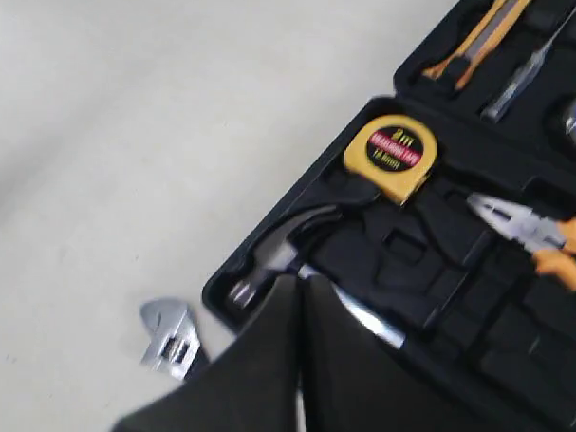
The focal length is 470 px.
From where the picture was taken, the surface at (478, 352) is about 27cm away.
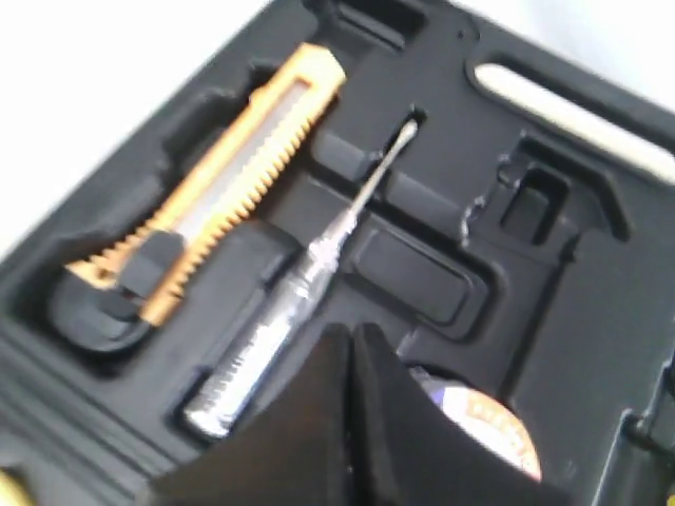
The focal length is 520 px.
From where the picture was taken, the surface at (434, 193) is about 19cm away.
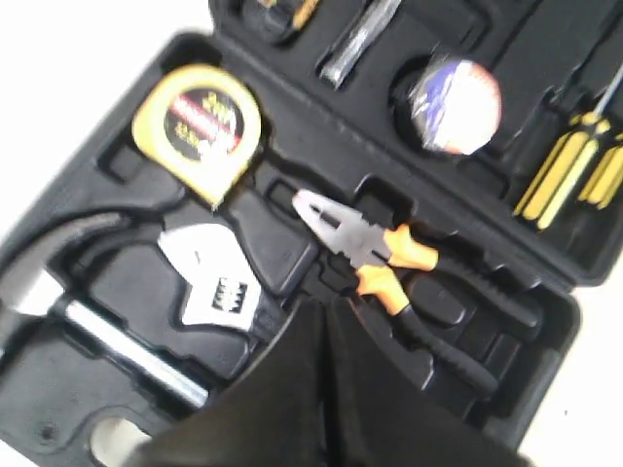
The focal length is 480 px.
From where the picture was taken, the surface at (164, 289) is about 24cm away.
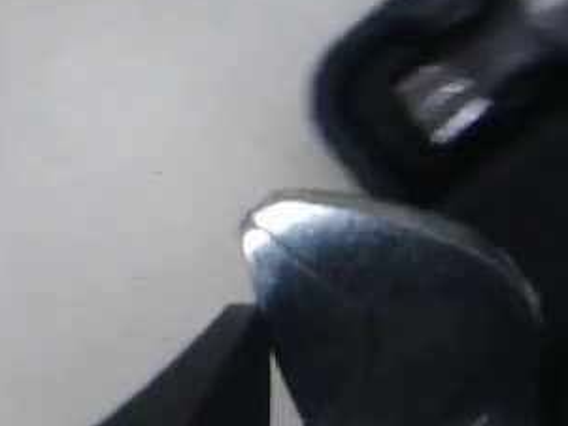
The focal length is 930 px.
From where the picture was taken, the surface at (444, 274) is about 11cm away.
